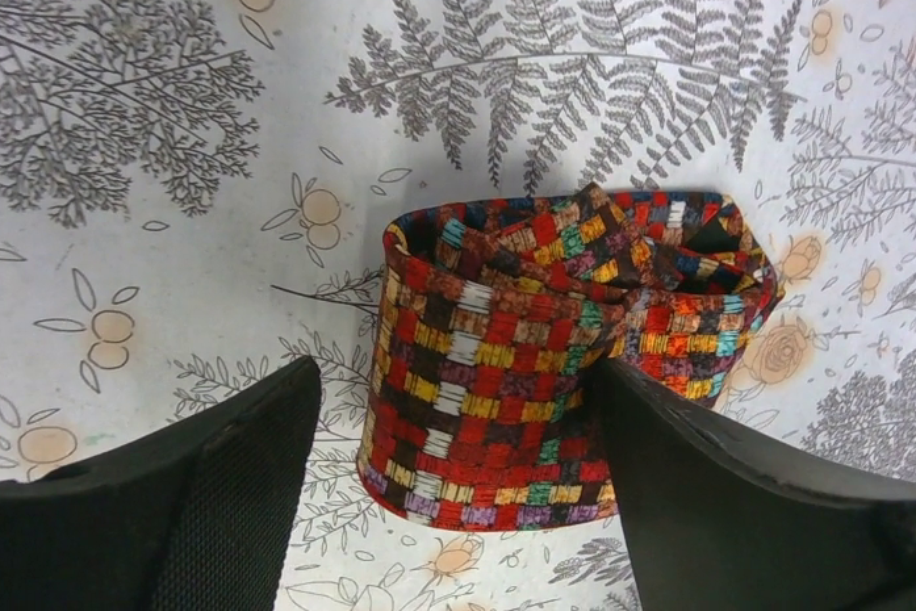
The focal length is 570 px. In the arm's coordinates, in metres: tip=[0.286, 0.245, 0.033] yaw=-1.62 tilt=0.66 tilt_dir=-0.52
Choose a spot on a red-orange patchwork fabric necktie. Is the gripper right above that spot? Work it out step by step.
Red-orange patchwork fabric necktie: at (539, 285)
Spot straight below the gripper: (458, 372)
Offset right in the picture ≈ 0.016 m
Offset up in the picture ≈ 0.025 m
Picture right, in the arm's axes = (cos(yaw), sin(yaw)) = (cos(-1.62), sin(-1.62)) = (-0.049, -0.999)
Picture up, in the arm's axes = (-sin(yaw), cos(yaw)) = (0.999, -0.049)
Move = offset right * picture right + offset up * picture up = 0.016 * (-0.049, -0.999) + 0.025 * (0.999, -0.049) = (0.024, -0.017) m
Goal = tip + move = (0.286, 0.245) + (0.024, -0.017) = (0.310, 0.228) m
Distance to move = sqrt(0.024^2 + (-0.017)^2) = 0.029 m
Lined up (within 0.02 m)? 0.029 >= 0.02, so no
